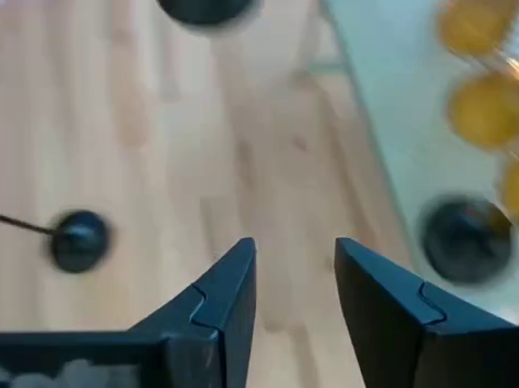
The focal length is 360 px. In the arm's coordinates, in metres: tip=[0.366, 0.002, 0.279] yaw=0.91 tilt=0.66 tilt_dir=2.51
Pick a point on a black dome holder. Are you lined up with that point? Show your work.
Black dome holder: pixel (466, 238)
Spot straight below the gripper: (286, 294)
Gap right in the picture ≈ 0.127 m
Gap up in the picture ≈ 0.033 m
Picture right, in the arm's axes = (cos(yaw), sin(yaw)) = (cos(0.91), sin(0.91)) = (0.614, 0.790)
Picture up, in the arm's axes = (-sin(yaw), cos(yaw)) = (-0.790, 0.614)
Move = gap right × picture right + gap up × picture up = 0.127 × (0.614, 0.790) + 0.033 × (-0.790, 0.614) = (0.052, 0.121) m
New position = tip + move = (0.366, 0.002) + (0.052, 0.121) = (0.418, 0.123) m
Distance to move = √(0.052² + 0.121²) = 0.132 m
Lined up (within 0.02 m)? 0.132 ≥ 0.02, so no
